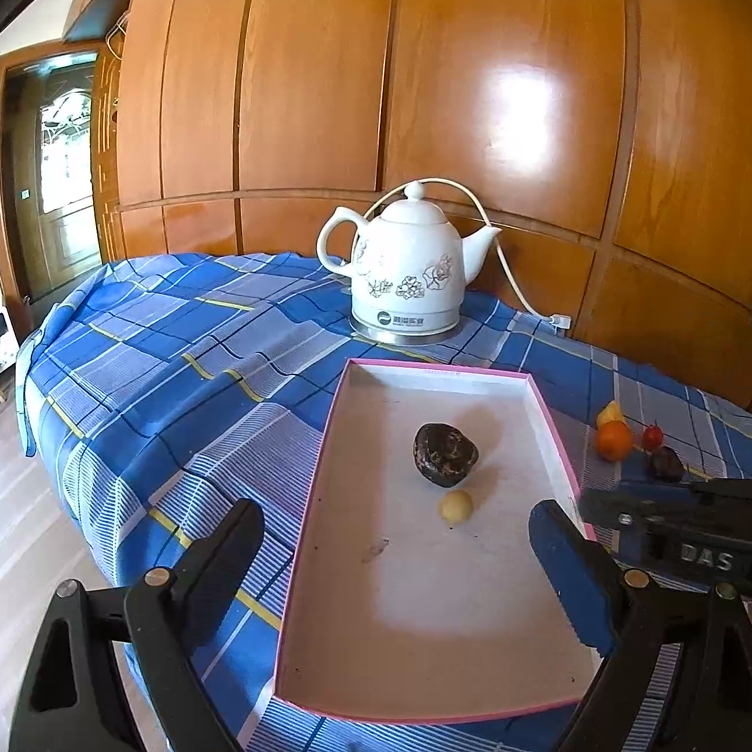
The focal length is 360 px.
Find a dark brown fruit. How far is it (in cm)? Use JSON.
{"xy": [445, 456], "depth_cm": 25.7}
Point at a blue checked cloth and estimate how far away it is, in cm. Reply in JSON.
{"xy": [176, 390], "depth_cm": 32.7}
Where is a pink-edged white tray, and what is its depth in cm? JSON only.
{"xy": [413, 619], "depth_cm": 18.2}
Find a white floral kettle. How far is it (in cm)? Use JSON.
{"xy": [409, 269], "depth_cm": 38.8}
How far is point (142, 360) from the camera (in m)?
0.386
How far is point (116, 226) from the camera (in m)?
0.960
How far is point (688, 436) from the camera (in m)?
0.342
